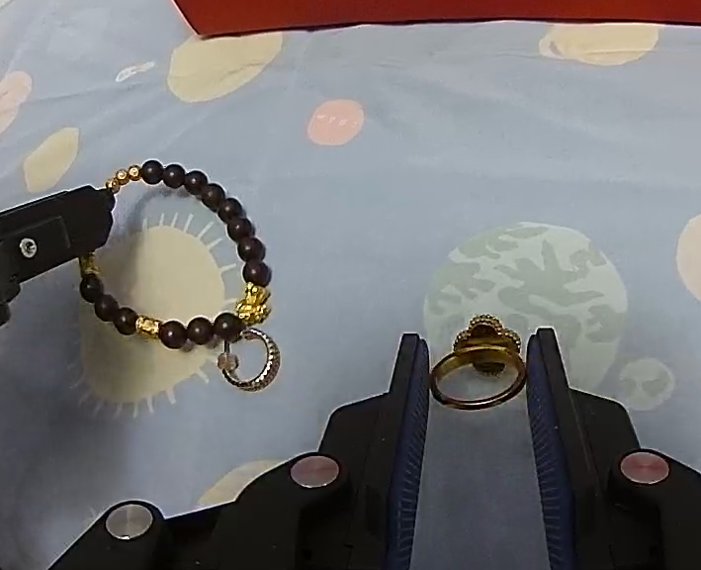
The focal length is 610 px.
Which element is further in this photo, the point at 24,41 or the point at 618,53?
the point at 24,41

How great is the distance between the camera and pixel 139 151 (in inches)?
8.76

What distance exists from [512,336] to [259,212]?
0.089 metres

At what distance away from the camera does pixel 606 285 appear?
144 mm

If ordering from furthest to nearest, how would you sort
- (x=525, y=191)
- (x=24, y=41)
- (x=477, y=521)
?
1. (x=24, y=41)
2. (x=525, y=191)
3. (x=477, y=521)

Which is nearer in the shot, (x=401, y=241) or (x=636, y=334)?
(x=636, y=334)

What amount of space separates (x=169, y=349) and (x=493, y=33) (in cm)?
14.5

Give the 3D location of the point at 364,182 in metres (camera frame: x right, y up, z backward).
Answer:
(0.004, 0.030, -0.181)

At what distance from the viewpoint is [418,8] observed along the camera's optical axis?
191mm

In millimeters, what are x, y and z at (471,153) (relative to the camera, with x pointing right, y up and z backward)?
(34, 38, -172)

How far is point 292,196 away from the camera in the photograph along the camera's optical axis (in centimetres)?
18.8

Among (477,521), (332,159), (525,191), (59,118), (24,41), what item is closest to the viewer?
(477,521)

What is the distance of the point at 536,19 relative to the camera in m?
0.182

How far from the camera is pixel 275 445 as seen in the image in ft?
0.522

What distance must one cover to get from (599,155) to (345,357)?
89 mm

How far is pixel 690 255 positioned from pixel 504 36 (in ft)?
0.314

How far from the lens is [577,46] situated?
0.174 m

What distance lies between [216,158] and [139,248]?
4.1cm

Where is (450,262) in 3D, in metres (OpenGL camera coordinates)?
(0.026, 0.006, -0.162)

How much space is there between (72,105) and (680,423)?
0.265m

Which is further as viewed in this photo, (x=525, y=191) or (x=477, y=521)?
(x=525, y=191)

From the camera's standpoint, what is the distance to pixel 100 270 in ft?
0.676

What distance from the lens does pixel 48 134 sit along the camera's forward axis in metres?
0.252
